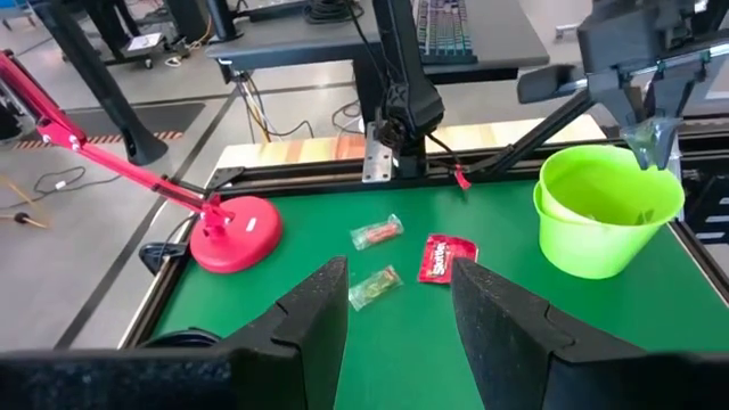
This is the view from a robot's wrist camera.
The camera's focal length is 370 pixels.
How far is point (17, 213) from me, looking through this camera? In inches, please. The camera is 85.6 inches from point (17, 213).
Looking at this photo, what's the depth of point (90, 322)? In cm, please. Around 157.4 centimeters.
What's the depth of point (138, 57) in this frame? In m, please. Maybe 3.604 meters.
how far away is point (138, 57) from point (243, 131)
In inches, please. Estimated: 78.2 inches.
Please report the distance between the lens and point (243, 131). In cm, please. 256.5 centimeters or so.
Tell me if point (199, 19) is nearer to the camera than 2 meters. no
